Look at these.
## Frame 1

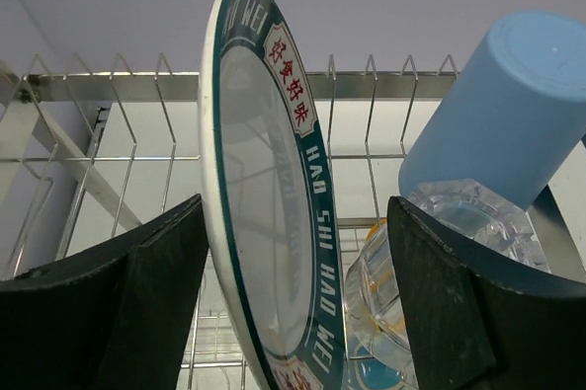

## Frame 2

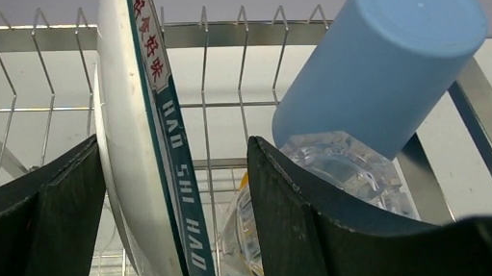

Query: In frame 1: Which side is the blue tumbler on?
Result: right
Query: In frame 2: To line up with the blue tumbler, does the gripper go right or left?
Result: right
